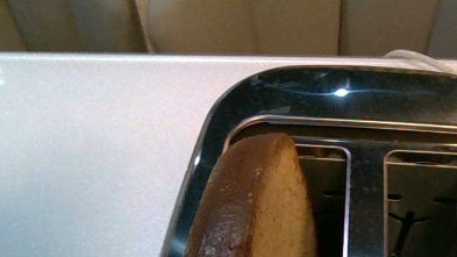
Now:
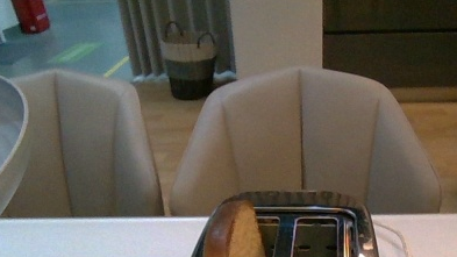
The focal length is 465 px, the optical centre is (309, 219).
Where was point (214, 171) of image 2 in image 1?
out of view
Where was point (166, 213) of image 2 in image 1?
[146, 40]
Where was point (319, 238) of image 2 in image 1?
[423, 185]
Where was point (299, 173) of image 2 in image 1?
out of view
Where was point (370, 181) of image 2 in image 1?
out of view
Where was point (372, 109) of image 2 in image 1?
out of view
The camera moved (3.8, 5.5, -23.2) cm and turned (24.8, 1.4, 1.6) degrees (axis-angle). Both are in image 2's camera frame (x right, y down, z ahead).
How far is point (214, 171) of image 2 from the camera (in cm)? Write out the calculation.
Same point in image 1: out of view, so can't triangulate
Estimated depth ≈ 84.8 cm
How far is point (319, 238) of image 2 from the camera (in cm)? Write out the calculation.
Same point in image 1: (423, 185)
Lens distortion: small
With the camera's turn undone = (423, 185) rotated by (-24.8, -1.4, -1.6) degrees = (420, 390)
Shift in y = 390 − 238 = 152 px
Pixels from centre = 390 − 219 = 171 px
Depth = (focal length × move down − pixels from centre × move ahead) / shift = (465 × 5.5 − 171 × (-23.2)) / 152 = (2557.5 − (-3967.2)) / 152 = 6524.7 / 152 = 42.9 cm
